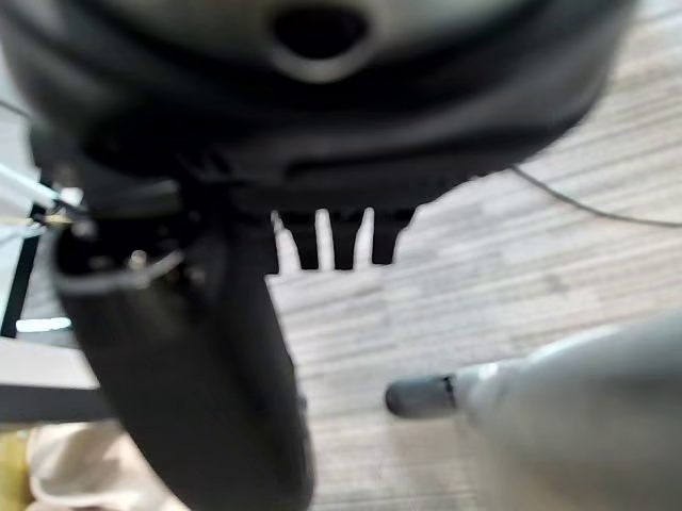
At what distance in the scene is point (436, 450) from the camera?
1.639ft

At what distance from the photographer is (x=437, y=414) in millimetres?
516

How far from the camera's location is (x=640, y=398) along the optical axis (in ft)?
0.373

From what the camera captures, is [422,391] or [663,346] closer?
[663,346]

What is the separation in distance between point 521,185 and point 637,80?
0.933 ft

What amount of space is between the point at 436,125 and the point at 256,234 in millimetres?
43

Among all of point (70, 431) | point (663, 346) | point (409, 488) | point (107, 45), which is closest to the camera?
point (107, 45)

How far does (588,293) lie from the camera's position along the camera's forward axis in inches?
19.59

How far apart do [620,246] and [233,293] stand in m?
0.633

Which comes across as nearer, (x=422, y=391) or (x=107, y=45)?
(x=107, y=45)

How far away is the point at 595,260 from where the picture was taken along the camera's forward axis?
1.672 feet

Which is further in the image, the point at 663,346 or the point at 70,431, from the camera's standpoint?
the point at 70,431

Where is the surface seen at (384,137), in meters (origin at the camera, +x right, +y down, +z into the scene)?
(0.008, -0.022, 0.056)

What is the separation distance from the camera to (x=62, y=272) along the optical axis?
0.185ft

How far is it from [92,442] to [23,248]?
1.015 metres

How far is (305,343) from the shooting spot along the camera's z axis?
0.646 m

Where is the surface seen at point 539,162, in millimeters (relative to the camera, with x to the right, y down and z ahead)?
(368, -190, 599)

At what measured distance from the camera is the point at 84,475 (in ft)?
1.112

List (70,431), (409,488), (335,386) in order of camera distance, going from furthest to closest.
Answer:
1. (335,386)
2. (409,488)
3. (70,431)

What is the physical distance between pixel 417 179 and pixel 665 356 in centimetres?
11.5

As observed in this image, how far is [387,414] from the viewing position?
544 millimetres

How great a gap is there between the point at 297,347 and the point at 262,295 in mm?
594

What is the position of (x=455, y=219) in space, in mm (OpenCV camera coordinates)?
(220, -87, 620)
